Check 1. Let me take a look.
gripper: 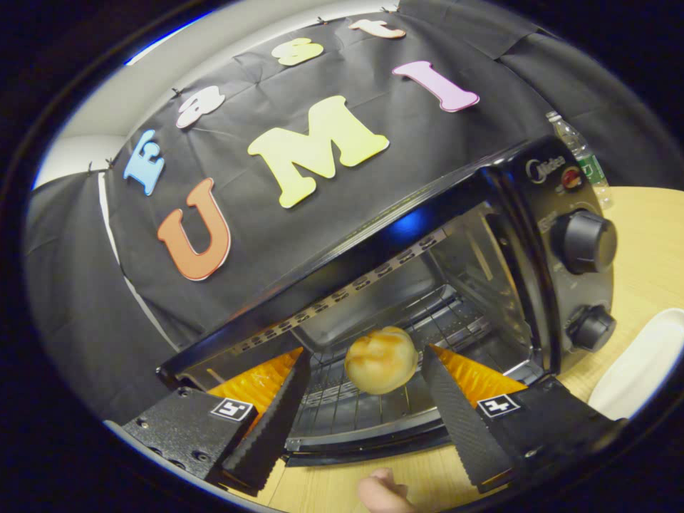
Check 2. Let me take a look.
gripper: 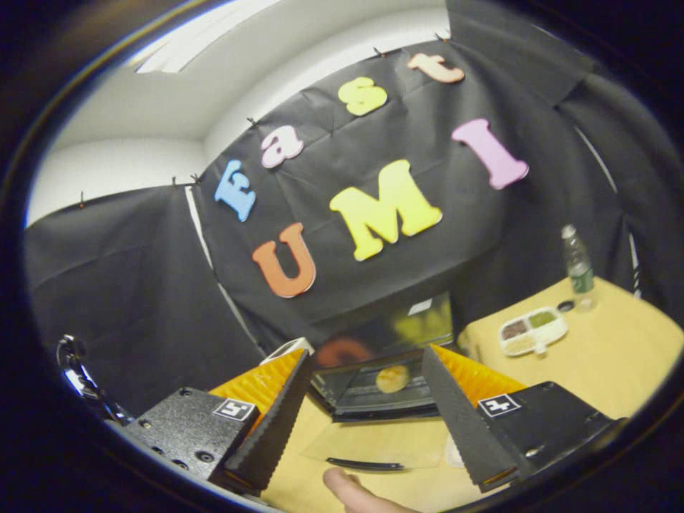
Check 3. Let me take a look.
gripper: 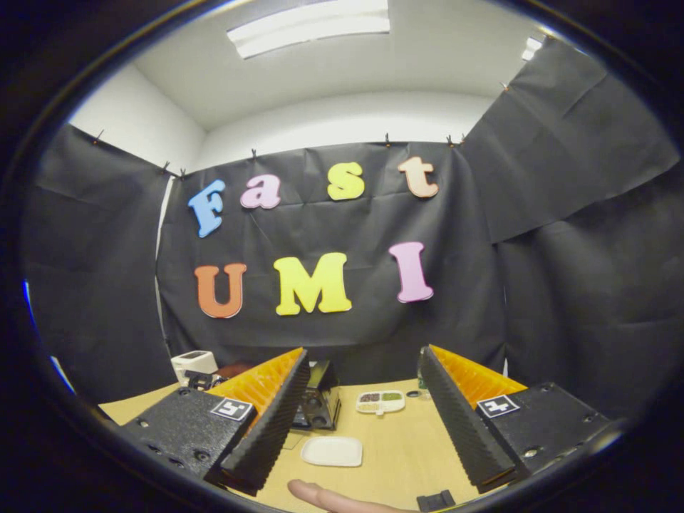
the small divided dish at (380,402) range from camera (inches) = 23.8
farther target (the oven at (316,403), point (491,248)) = point (491,248)
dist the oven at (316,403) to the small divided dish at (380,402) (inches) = 11.4
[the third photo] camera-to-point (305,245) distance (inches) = 42.2
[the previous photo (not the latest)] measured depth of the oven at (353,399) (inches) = 16.8
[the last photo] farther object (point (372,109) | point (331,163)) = point (372,109)
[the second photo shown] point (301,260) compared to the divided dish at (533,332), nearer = divided dish at (533,332)
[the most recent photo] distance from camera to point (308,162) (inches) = 45.9
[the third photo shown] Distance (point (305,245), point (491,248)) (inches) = 36.5
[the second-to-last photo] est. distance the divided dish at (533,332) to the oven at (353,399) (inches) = 18.3
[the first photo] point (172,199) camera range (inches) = 24.2
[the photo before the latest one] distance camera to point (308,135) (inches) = 34.2
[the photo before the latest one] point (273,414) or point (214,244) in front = point (273,414)
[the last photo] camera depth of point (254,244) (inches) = 42.7
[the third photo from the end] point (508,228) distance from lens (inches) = 3.1
